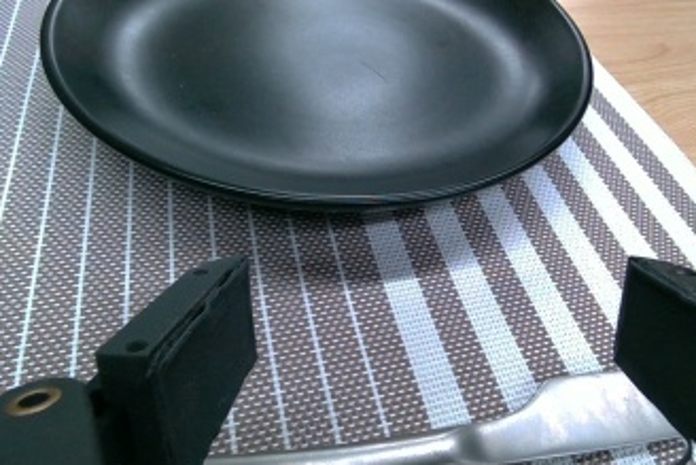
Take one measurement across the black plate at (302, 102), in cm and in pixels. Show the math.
Real span ≈ 17.5 cm
Edge pixels: (64, 104), (586, 104)
Apparent span = 586 − 64 = 522 px
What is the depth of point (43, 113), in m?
0.17
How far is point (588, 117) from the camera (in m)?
0.21
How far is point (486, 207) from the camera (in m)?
0.17
